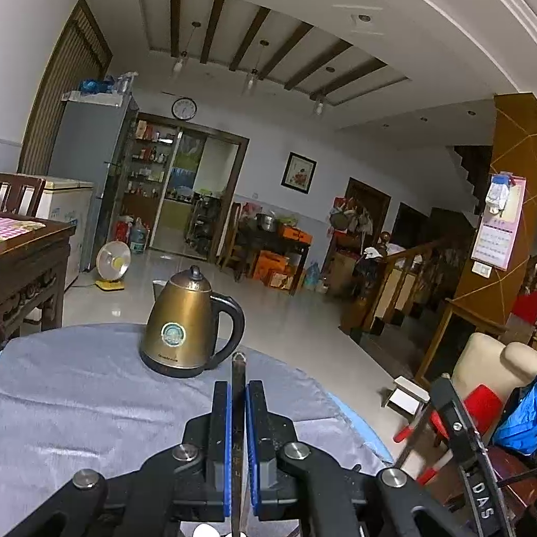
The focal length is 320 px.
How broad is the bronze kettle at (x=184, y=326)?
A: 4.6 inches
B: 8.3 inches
B: 8.3 inches
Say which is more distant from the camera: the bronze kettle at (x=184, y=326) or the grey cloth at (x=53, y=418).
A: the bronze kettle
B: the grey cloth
A: the bronze kettle
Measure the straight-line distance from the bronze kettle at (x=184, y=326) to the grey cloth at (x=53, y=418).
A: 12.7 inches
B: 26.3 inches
A: 12.7 inches
